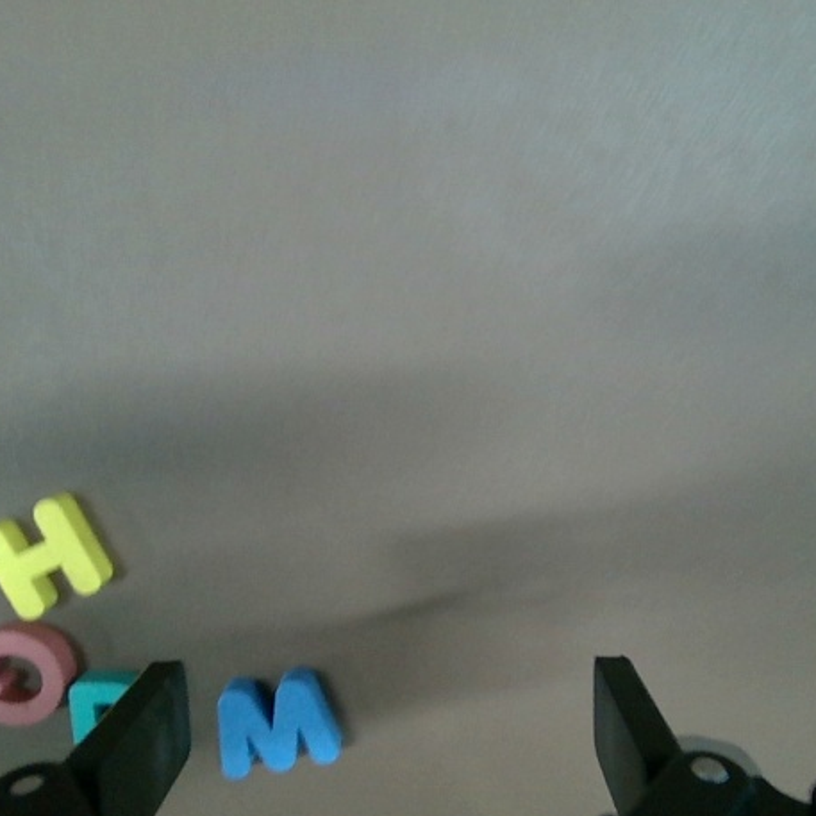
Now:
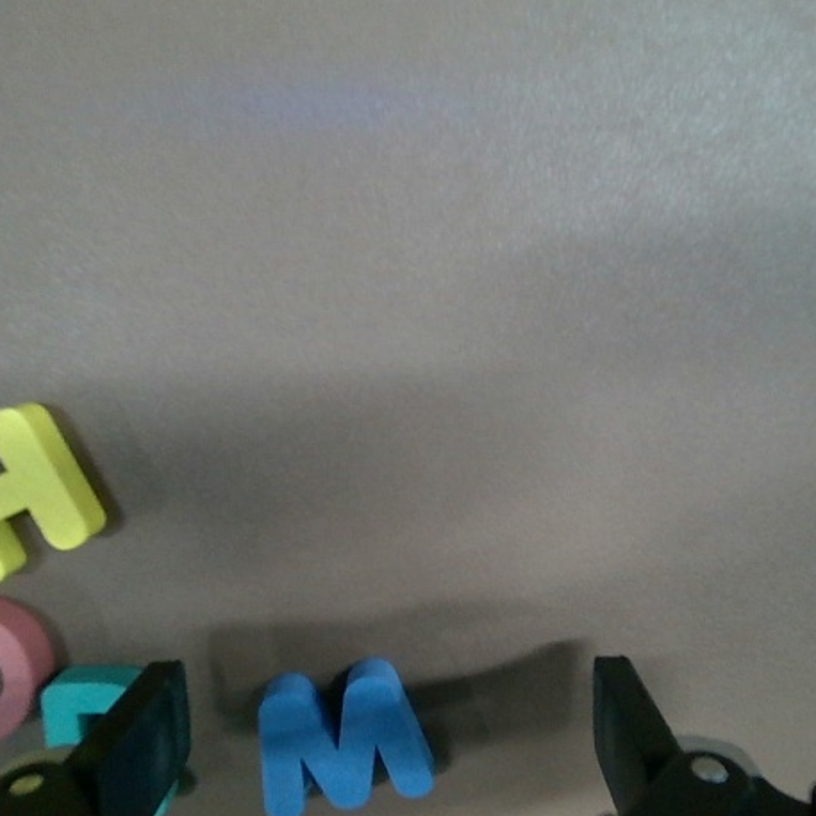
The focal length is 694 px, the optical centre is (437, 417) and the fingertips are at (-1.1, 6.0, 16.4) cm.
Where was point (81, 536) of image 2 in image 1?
[96, 584]
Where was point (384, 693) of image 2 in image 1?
[304, 693]
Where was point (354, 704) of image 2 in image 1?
[283, 700]
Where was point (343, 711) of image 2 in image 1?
[275, 704]
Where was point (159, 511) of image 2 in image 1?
[152, 563]
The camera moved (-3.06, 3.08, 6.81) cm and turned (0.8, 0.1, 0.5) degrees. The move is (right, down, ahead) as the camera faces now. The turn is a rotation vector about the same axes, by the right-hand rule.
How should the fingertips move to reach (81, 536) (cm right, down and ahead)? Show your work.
Same point in image 1: (96, 584)
Lens distortion: small
With the camera's turn undone = (96, 584) rotated by (-0.8, -0.1, -0.5) degrees = (95, 597)
Shift in y = 597 − 536 = 61 px
Pixels from centre = 597 − 417 = 180 px
Depth = (focal length × move down − pixels from centre × move ahead) ÷ shift = (694 × 3.08 − 180 × 6.81) ÷ 61 = (2137.52 − 1225.8) ÷ 61 = 911.72 ÷ 61 = 14.9 cm
Right of the camera = (x − centre x) × depth ÷ focal length = (81 − 437) × 14.9 ÷ 694 = -7.6 cm
Down from the camera = (y − centre y) × depth ÷ focal length = (536 − 417) × 14.9 ÷ 694 = 2.6 cm
From the fingertips = (right, down, depth) − fingertips = (-7.6, 2.6, 14.9) − (-1.1, 6.0, 16.4) = (-6.5, -3.4, -1.5) cm
Between the fingers? no
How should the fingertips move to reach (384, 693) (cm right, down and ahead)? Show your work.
Same point in image 1: (304, 693)
Lens distortion: small
With the camera's turn undone = (304, 693) rotated by (-0.8, -0.1, -0.5) degrees = (304, 706)
Shift in x = 304 − 384 = -80 px
Pixels from centre = 304 − 437 = -133 px
Depth = (focal length × move right − pixels from centre × move ahead) ÷ shift = (694 × (-3.06) − (-133) × 6.81) ÷ (-80) = (-2123.64 − (-905.73)) ÷ (-80) = -1217.91 ÷ (-80) = 15.2 cm
Right of the camera = (x − centre x) × depth ÷ focal length = (384 − 437) × 15.2 ÷ 694 = -1.2 cm
Down from the camera = (y − centre y) × depth ÷ focal length = (693 − 417) × 15.2 ÷ 694 = 6.0 cm
From the fingertips = (right, down, depth) − fingertips = (-1.2, 6.0, 15.2) − (-1.1, 6.0, 16.4) = (-0.1, 0.0, -1.2) cm
Between the fingers? yes
